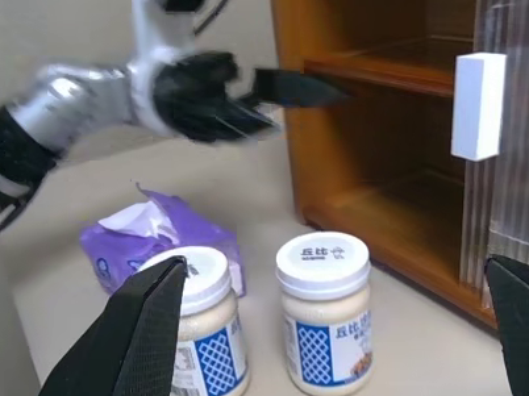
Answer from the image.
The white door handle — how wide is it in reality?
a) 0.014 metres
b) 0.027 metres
b)
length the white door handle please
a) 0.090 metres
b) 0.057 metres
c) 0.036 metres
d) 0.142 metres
b)
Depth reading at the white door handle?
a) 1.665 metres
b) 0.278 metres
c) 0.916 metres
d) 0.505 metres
b)
